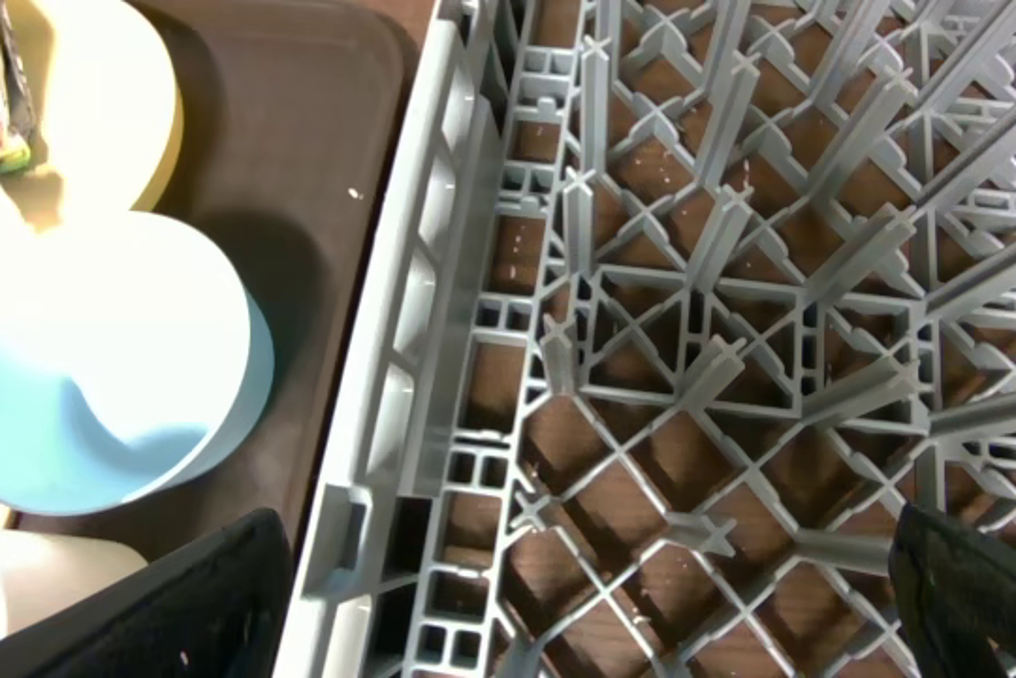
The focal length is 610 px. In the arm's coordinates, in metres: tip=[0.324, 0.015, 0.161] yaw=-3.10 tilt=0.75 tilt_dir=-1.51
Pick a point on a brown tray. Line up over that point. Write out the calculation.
Brown tray: at (360, 113)
Spot straight below the gripper: (585, 546)
Gap right in the image ≈ -0.117 m
Gap up in the image ≈ 0.212 m
Image right, in the arm's axes = (cos(yaw), sin(yaw)) = (cos(-3.10), sin(-3.10)) = (-0.999, -0.042)
Image up, in the arm's axes = (-sin(yaw), cos(yaw)) = (0.042, -0.999)
Move = gap right × image right + gap up × image up = -0.117 × (-0.999, -0.042) + 0.212 × (0.042, -0.999) = (0.126, -0.207) m
Target = tip + move = (0.324, 0.015) + (0.126, -0.207) = (0.450, -0.192) m
Distance to move = √(0.126² + (-0.207)²) = 0.242 m
Lined up already (within 0.02 m)? 0.242 ≥ 0.02, so no
